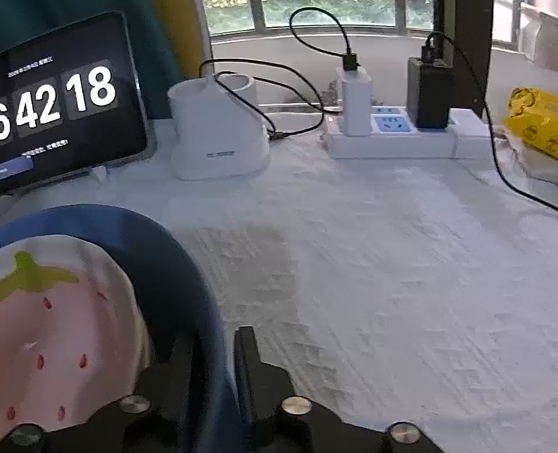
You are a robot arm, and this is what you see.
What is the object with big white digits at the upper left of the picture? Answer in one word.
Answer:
Clock
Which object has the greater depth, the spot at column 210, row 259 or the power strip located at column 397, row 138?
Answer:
the power strip located at column 397, row 138
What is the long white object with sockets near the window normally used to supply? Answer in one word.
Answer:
Electricity
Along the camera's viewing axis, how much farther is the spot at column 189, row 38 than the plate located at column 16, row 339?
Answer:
about 21.7 cm
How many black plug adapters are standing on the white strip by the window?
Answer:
Just one
